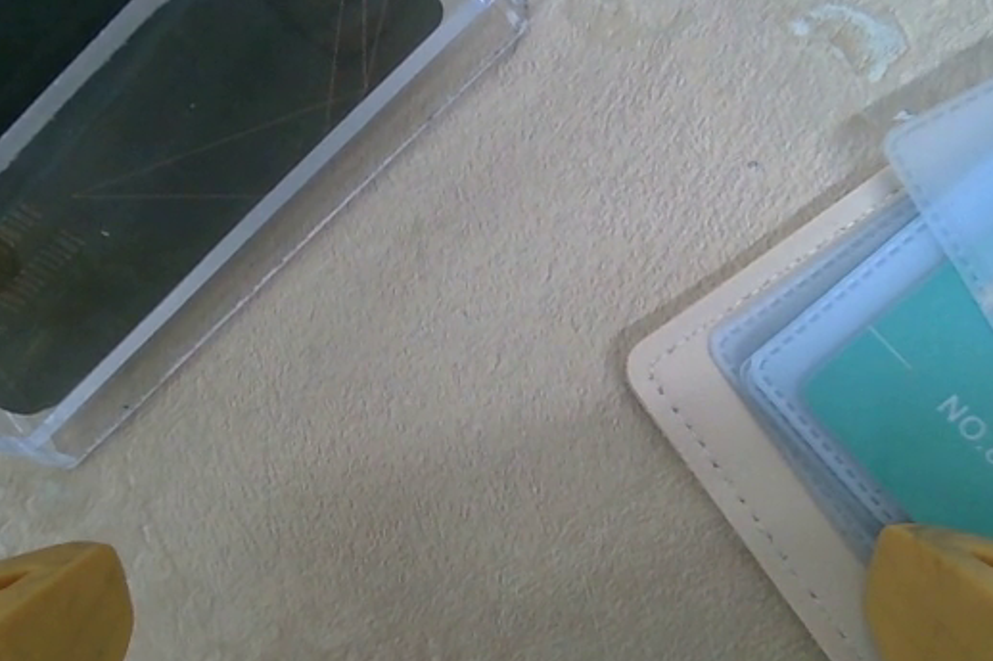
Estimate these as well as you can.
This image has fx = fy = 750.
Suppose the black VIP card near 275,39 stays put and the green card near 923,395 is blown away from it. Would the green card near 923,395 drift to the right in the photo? Yes.
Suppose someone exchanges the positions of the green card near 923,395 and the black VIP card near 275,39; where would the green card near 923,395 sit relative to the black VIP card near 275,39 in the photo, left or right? Left.
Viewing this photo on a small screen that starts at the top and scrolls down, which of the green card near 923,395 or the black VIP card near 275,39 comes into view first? The black VIP card.
